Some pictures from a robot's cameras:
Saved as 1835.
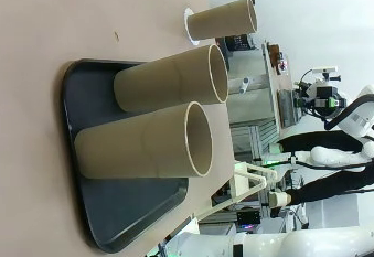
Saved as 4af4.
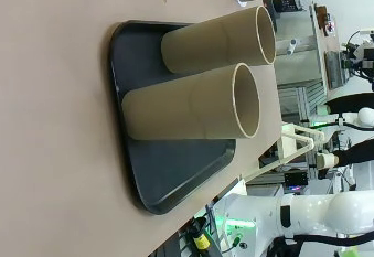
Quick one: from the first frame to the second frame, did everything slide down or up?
up

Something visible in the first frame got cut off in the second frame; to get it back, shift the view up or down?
up

